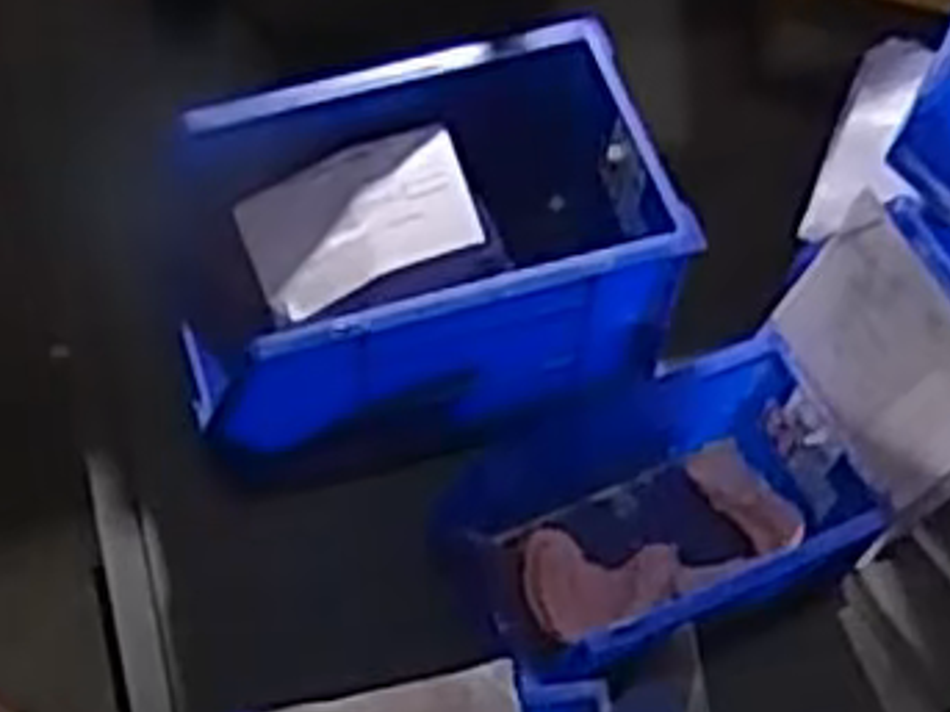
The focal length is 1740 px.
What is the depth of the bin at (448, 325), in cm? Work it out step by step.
Edge pixels: (178, 335), (691, 210)
Real size ~ 24.3 cm
Size in the image = sqrt((691 - 178)**2 + (335 - 210)**2) = 528 px
Distance = focal length * real size / size in the image = 1740 * 24.3 / 528 = 80.1 cm
